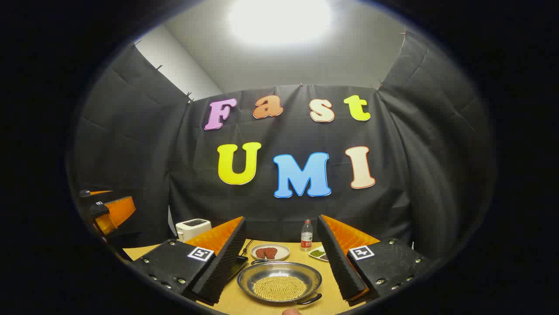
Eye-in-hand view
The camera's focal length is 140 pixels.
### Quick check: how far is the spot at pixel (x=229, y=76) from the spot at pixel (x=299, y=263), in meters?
3.019 meters

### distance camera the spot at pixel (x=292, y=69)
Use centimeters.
198.0 centimeters

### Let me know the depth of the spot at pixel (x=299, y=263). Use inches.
18.0 inches

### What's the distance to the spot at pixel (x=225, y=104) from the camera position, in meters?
1.083 meters

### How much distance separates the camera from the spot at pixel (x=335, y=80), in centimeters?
210.2 centimeters

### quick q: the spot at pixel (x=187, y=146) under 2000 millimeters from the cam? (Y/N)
Y

